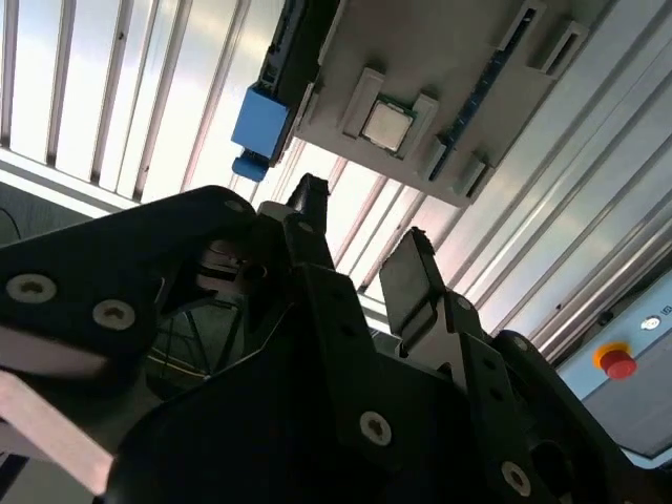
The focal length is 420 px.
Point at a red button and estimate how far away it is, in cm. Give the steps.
Pixel: (620, 366)
Edge pixels: (608, 374), (628, 354)
Size in the image = sqrt((628 - 608)^2 + (374 - 354)^2) = 28 px
Actual size ≈ 2.7 cm
Depth = focal length * actual size / size in the image = 420 * 2.7 / 28 = 40.5 cm
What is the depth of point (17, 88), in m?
0.345
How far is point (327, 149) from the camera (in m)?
0.354
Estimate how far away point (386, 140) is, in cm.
33.8
